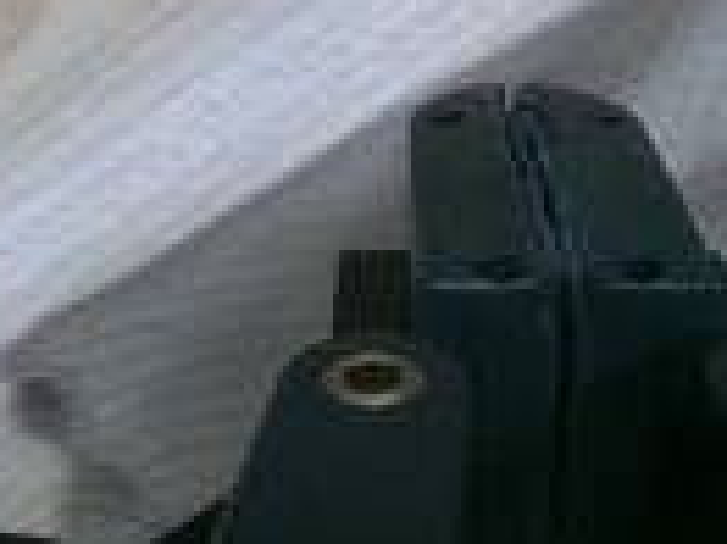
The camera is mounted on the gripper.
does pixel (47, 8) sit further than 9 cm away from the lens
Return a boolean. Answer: True
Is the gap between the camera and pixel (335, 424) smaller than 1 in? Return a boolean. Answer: False
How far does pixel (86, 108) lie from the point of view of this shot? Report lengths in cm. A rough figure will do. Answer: 16 cm
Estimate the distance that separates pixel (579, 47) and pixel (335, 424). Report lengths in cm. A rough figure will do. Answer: 11 cm
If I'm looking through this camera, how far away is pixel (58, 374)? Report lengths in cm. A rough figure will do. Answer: 15 cm
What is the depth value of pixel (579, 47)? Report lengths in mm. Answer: 168 mm
